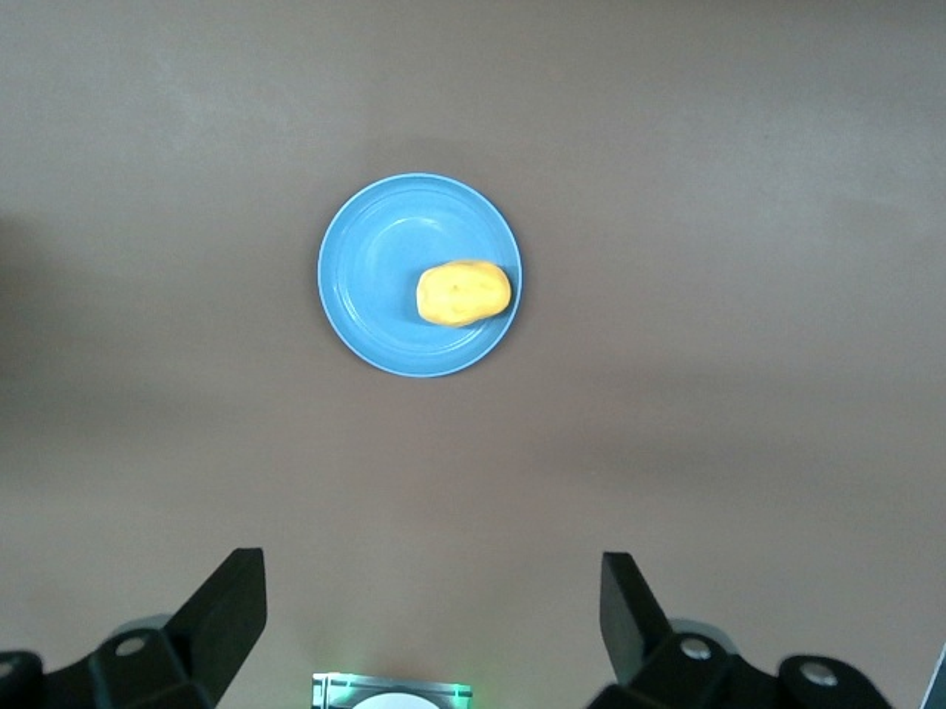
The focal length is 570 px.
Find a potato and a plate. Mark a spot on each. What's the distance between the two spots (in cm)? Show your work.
Potato: pixel (464, 291), depth: about 53.9 cm
Plate: pixel (371, 279), depth: about 58.1 cm
Offset in the image plane: about 9.7 cm
Depth offset = 58.1 - 53.9 = 4.2 cm
Total distance = sqrt(offset in the image plane^2 + depth offset^2) = sqrt(9.7^2 + 4.2^2) = 10.6 cm
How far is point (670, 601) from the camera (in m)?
0.682
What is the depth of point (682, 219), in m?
0.577
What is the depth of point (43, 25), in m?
0.525
